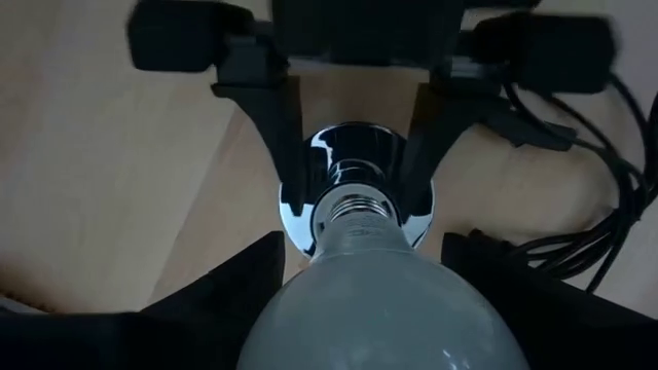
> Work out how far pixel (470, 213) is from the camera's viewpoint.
about 8.6 inches
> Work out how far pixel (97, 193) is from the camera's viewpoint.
about 8.7 inches
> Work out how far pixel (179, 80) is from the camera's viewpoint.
about 8.5 inches
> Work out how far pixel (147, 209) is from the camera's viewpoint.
about 8.7 inches
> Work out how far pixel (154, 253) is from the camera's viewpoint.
about 8.8 inches
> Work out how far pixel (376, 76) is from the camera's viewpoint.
about 8.3 inches
